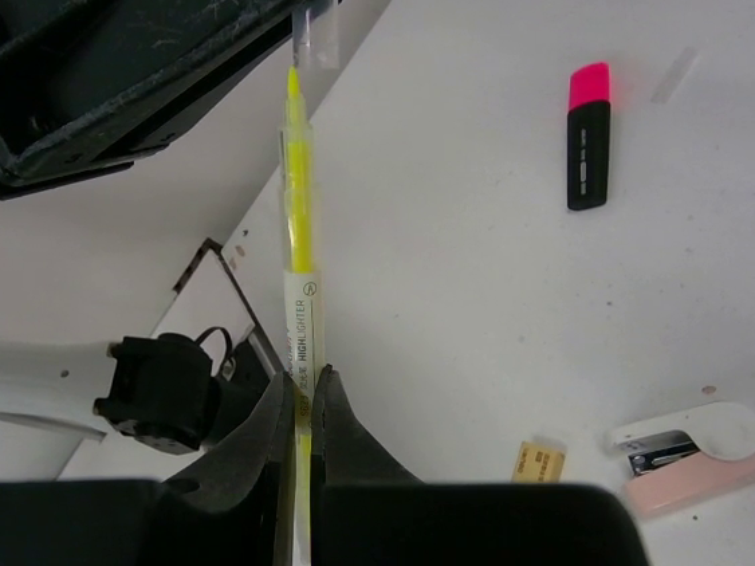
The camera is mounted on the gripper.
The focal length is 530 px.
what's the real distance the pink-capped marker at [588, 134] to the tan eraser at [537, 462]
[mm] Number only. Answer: 211
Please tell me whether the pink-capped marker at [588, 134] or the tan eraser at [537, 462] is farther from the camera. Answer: pink-capped marker
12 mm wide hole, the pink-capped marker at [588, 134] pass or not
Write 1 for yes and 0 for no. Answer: 0
